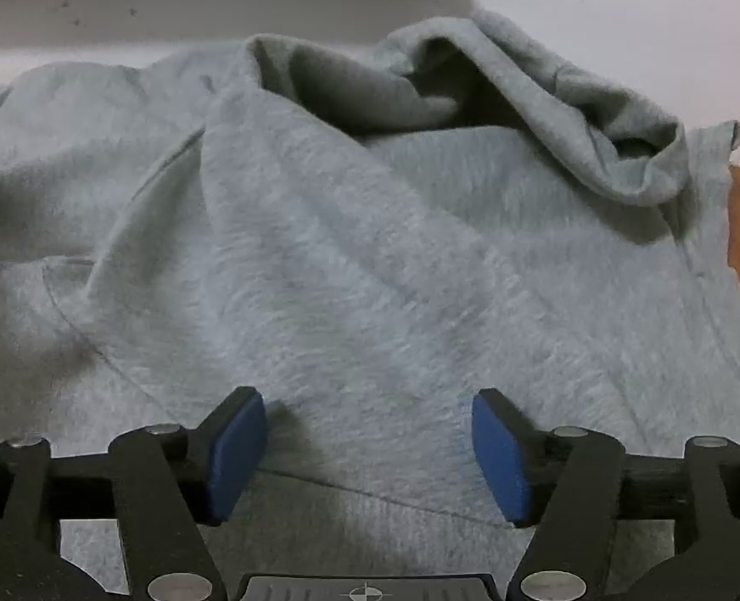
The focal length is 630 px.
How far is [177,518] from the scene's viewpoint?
74 millimetres

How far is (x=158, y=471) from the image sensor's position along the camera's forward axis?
0.278 ft

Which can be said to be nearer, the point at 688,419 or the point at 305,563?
the point at 305,563

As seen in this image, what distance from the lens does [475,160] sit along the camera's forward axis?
24.7cm

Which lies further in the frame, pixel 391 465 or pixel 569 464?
pixel 391 465

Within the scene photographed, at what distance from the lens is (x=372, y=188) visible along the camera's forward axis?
0.20m

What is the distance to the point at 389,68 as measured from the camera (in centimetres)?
27.4

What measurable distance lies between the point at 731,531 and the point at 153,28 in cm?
40.4

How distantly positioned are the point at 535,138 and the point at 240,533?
0.20m

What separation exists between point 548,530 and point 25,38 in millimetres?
474

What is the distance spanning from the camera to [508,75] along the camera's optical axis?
0.24m

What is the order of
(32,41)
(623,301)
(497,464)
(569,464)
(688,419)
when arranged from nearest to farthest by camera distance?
1. (569,464)
2. (497,464)
3. (688,419)
4. (623,301)
5. (32,41)

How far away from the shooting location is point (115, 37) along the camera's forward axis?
372mm

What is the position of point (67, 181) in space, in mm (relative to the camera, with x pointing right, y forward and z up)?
(-130, 247, 49)

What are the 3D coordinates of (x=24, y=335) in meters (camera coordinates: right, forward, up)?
(-0.104, 0.172, -0.012)

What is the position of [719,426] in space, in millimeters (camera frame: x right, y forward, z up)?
(101, 162, -38)

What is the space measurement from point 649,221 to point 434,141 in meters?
0.09

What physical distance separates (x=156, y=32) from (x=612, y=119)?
0.28m

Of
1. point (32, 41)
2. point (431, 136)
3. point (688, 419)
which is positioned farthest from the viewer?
point (32, 41)

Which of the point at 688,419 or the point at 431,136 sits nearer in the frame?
the point at 688,419

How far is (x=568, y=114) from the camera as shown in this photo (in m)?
0.24

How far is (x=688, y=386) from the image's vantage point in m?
0.17

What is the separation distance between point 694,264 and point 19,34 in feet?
1.50
